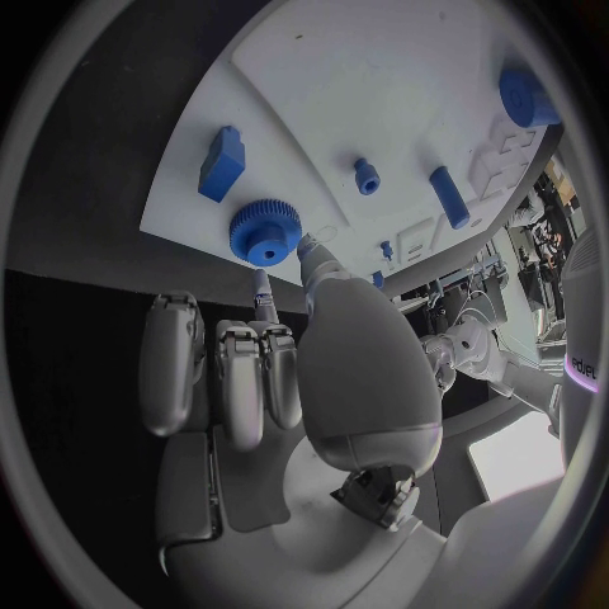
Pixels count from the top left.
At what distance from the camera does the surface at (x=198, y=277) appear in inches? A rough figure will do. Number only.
7
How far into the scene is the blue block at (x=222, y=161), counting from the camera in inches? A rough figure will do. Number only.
2
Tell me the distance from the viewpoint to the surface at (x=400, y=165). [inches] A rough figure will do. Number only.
3
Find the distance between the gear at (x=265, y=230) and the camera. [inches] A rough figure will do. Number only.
5
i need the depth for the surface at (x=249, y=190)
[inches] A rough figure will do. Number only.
4
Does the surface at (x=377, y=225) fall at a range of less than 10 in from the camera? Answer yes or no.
Yes.
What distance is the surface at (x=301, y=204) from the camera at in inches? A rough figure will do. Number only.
5
